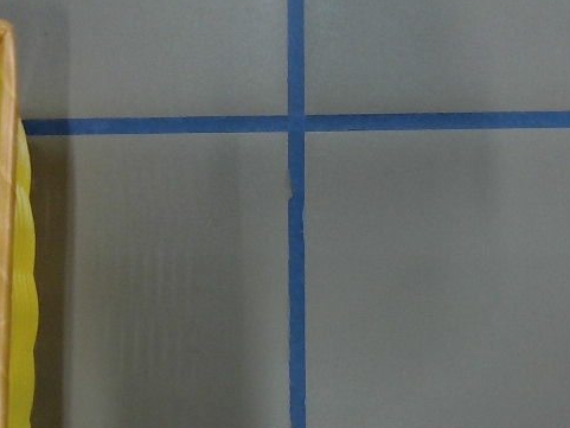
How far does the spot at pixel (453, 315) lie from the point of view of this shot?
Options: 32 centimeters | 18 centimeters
32 centimeters
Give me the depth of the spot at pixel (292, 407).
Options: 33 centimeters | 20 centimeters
33 centimeters
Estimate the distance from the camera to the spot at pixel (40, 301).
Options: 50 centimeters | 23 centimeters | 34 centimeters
34 centimeters
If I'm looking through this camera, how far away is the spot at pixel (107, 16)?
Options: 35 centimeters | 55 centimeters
35 centimeters
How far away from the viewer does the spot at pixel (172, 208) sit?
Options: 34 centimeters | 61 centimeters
34 centimeters
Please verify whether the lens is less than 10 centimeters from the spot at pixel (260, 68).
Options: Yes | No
No
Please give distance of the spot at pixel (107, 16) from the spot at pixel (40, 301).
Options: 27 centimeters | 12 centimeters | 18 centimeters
18 centimeters
